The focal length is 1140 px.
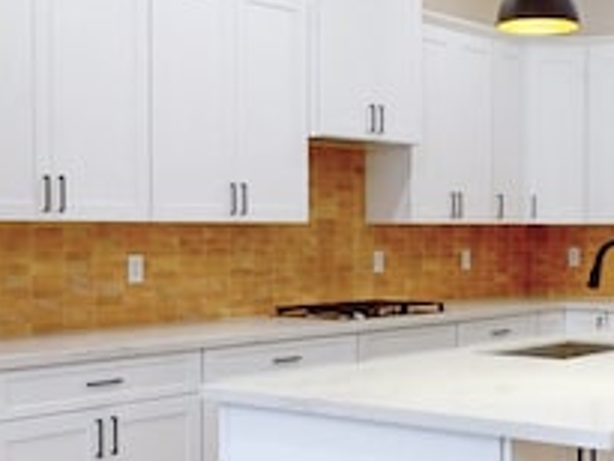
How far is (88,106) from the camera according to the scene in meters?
4.32

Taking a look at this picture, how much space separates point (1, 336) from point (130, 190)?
2.33 ft

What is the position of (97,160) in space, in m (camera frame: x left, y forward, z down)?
(0.75, 4.34, -0.26)

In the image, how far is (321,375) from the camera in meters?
3.05

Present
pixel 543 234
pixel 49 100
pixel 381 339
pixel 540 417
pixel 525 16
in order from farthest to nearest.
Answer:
pixel 543 234 → pixel 381 339 → pixel 49 100 → pixel 525 16 → pixel 540 417

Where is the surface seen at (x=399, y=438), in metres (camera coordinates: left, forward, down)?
(-0.21, 2.58, 0.47)

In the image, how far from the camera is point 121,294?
4.85m

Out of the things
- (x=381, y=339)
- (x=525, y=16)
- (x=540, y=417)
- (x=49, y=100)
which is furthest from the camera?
(x=381, y=339)

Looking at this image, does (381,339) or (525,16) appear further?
(381,339)

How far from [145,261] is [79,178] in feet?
2.45

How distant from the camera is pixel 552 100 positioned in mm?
6418

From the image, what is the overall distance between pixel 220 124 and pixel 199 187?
285mm

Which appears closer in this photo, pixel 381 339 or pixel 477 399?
pixel 477 399

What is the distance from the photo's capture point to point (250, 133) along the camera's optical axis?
4892 mm

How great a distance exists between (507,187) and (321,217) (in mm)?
1204

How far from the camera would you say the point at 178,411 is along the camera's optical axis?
168 inches

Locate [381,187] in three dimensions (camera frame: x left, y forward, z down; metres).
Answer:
(-0.39, 5.90, -0.22)

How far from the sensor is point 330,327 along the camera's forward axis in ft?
15.7

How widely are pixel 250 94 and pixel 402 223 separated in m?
1.29

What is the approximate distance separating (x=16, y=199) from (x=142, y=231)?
89 cm

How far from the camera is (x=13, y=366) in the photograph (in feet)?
12.6

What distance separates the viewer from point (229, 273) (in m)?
5.29

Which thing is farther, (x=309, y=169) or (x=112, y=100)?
(x=309, y=169)
